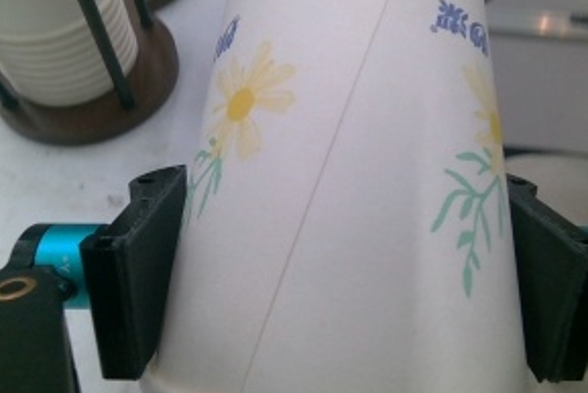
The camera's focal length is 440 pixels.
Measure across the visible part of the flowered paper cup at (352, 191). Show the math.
True size ≈ 5.0 cm
Endpoints: (188, 191), (507, 191)
Apparent size = 507 − 188 = 319 px
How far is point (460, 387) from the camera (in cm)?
5.8
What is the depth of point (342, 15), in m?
0.068
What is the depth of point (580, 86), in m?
1.029
